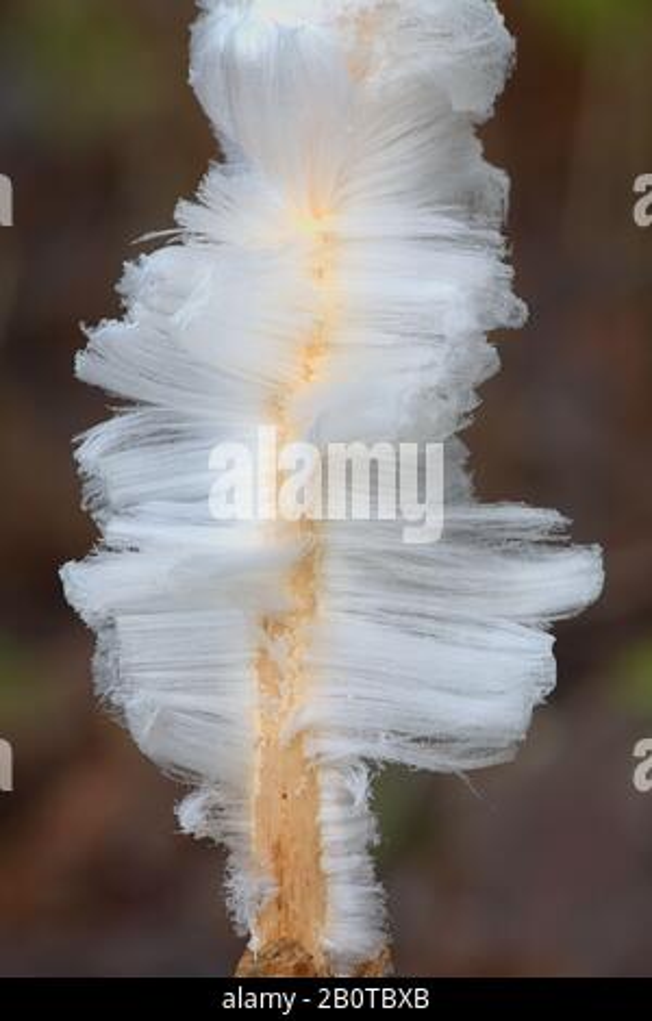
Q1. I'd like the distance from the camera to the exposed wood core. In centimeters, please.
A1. 45.8cm

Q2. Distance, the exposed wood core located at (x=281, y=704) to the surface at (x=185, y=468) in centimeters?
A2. 4.1cm

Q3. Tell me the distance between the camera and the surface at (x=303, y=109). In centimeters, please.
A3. 44.2cm

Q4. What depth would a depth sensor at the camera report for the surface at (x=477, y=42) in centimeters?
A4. 44.8cm

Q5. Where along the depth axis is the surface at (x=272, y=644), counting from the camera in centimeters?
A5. 45.5cm

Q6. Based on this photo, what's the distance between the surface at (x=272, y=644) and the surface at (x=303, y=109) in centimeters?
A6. 8.5cm

